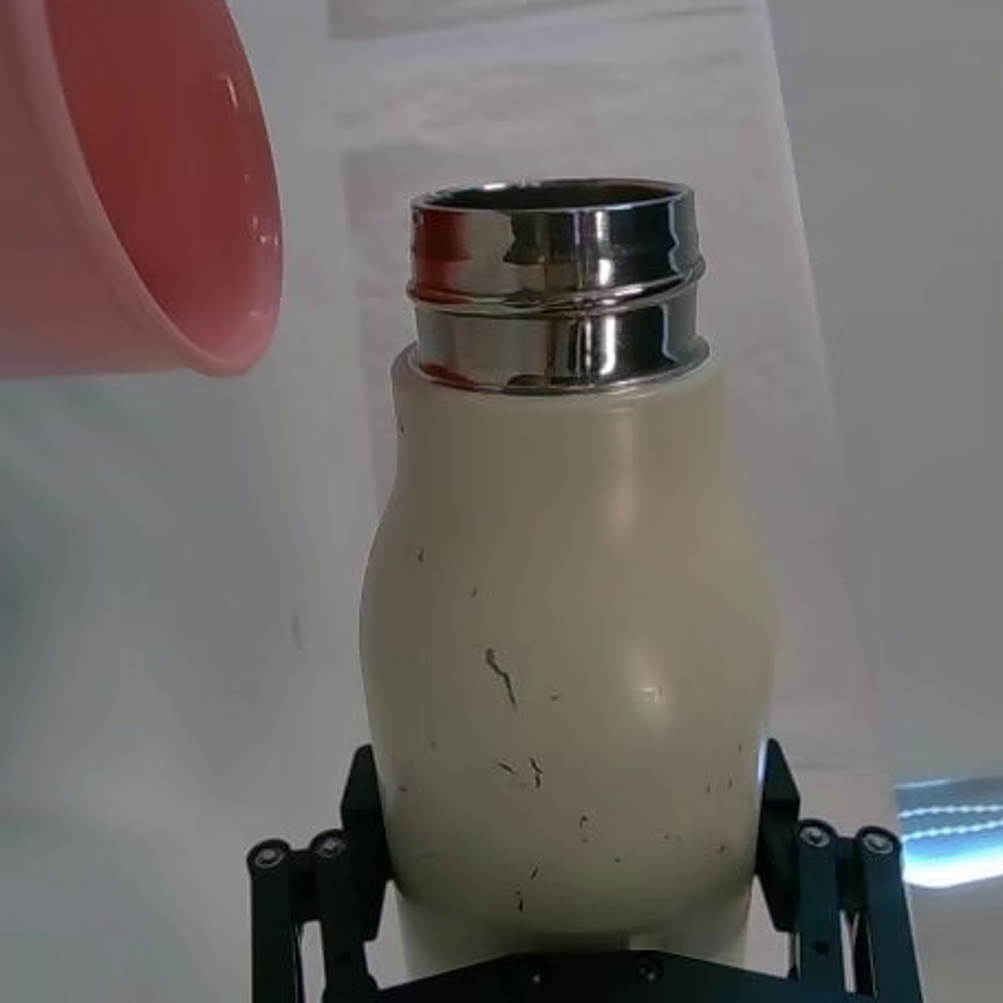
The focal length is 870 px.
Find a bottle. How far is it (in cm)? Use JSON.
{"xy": [567, 644], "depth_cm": 12.1}
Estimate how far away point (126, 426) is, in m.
0.251
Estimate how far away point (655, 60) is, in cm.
61.8
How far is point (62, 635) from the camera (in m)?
0.208
